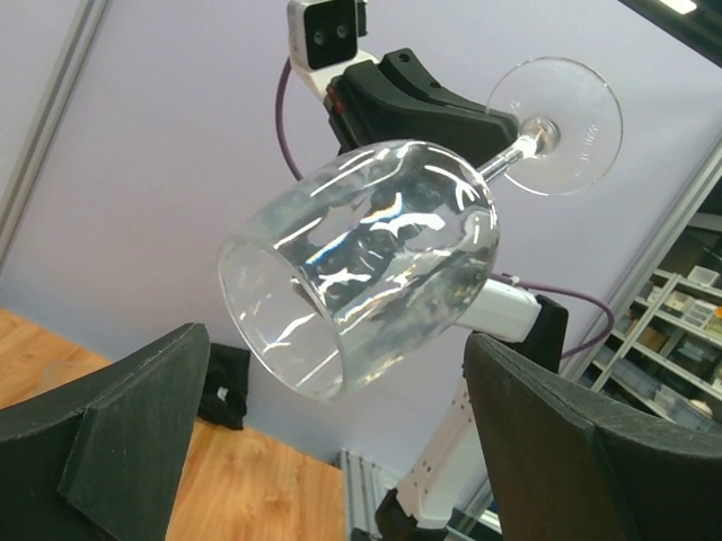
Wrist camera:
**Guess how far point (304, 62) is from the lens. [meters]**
0.328 m

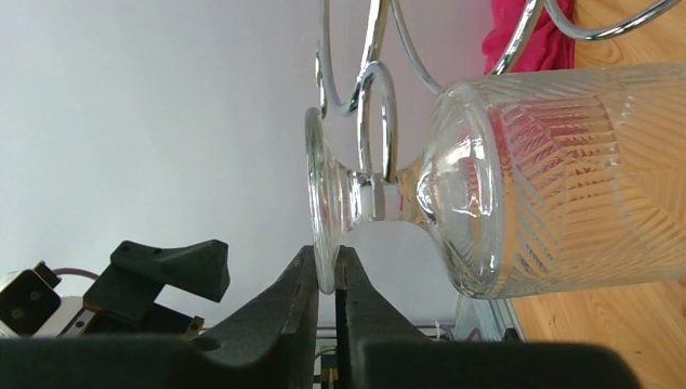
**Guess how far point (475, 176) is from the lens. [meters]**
0.118 m

